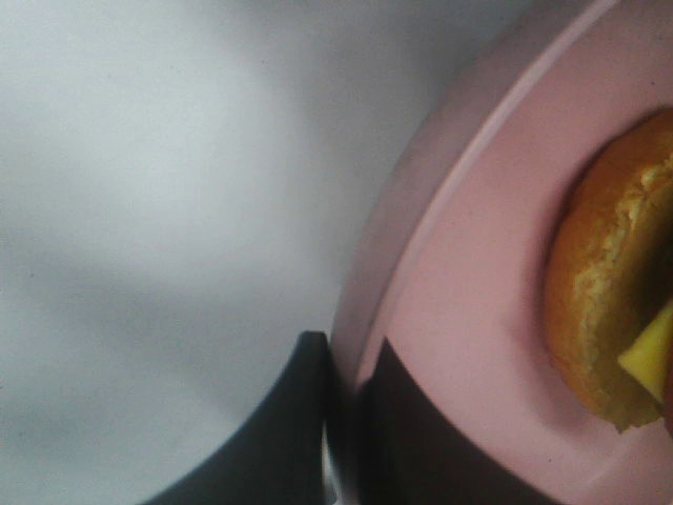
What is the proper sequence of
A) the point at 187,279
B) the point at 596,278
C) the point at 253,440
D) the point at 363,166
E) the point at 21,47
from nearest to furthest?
the point at 253,440 → the point at 596,278 → the point at 21,47 → the point at 187,279 → the point at 363,166

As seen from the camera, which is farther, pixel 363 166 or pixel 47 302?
pixel 363 166

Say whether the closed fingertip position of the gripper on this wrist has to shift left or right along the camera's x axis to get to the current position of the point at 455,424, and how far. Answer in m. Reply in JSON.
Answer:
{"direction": "right", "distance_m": 0.033}

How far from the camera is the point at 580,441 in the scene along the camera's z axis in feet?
0.55

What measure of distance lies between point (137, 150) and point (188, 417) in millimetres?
118

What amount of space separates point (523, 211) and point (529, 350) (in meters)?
0.04

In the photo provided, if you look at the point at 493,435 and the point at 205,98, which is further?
the point at 205,98

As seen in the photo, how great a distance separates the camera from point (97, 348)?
20.1cm

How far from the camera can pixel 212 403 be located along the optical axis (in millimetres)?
234

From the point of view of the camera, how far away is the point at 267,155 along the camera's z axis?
208 mm

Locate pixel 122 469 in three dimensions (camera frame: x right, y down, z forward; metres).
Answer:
(-0.090, 0.100, 0.223)

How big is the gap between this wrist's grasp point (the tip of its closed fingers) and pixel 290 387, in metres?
0.03

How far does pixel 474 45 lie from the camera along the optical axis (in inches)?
9.36

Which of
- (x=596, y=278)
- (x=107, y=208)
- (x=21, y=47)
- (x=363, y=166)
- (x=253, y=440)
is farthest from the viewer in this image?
(x=363, y=166)

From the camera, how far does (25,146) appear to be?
0.554 ft

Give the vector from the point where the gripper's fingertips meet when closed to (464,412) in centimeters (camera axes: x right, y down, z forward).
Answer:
(3.5, 1.9, 2.7)

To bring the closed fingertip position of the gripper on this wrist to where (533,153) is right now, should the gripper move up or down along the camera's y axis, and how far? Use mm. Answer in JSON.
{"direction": "up", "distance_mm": 51}

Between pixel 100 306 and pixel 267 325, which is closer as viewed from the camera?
pixel 100 306

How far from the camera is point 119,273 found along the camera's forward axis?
0.20 m

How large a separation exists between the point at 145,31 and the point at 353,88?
82mm

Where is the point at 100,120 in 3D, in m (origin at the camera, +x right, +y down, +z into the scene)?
(-0.079, -0.037, 0.177)

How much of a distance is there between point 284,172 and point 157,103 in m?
0.06

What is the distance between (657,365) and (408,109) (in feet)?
0.46

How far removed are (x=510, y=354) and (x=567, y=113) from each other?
0.225 ft

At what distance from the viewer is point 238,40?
190 millimetres

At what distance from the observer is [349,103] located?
21.8cm

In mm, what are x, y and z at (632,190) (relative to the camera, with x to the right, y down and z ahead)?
(76, -11, 136)
